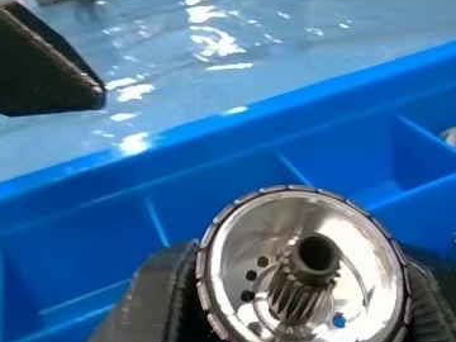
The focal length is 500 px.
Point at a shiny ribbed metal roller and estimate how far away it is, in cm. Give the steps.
Location: (302, 276)
Edge pixels: (201, 305), (409, 290)
Apparent size = √((409 − 201)² + (305 − 290)²) = 209 px
Real size ≈ 3.3 cm
Depth = focal length × real size / apparent size = 500 × 3.3 / 209 = 7.9 cm
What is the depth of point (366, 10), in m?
0.464
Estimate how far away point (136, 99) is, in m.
0.380
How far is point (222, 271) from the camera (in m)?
0.085
